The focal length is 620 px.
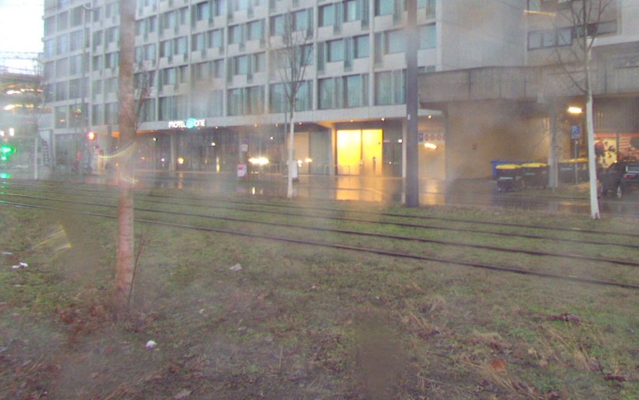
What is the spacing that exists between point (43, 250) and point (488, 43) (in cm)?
4020

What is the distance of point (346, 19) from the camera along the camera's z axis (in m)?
45.9

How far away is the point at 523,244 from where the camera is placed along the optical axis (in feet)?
31.1

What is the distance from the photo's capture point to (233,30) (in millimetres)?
56034

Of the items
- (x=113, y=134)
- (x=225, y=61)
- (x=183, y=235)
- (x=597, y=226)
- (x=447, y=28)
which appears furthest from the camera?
(x=113, y=134)

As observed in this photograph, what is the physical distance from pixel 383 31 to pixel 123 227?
34.0 metres

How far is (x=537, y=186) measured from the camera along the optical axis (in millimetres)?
31211

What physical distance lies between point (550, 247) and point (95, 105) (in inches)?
2829

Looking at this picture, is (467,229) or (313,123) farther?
(313,123)

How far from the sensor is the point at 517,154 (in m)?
47.0

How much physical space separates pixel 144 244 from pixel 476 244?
5209 mm

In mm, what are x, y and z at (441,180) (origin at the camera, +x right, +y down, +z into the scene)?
(8335, -1265, 41875)

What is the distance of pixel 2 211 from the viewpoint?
15742 mm

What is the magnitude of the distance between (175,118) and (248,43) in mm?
13186

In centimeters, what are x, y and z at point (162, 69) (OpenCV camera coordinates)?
(-1598, -1295, 6315)

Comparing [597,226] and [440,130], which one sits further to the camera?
[440,130]

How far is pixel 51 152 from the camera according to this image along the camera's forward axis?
261 ft

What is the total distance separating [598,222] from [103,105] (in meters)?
67.3

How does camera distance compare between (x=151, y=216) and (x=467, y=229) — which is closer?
(x=467, y=229)

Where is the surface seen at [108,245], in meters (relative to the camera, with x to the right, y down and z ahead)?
(-3.31, 0.67, 10.05)

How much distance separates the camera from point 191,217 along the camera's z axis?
14148 millimetres

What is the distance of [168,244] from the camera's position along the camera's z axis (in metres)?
10.0

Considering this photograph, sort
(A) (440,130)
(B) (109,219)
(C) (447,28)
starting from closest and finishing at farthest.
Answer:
(B) (109,219)
(C) (447,28)
(A) (440,130)
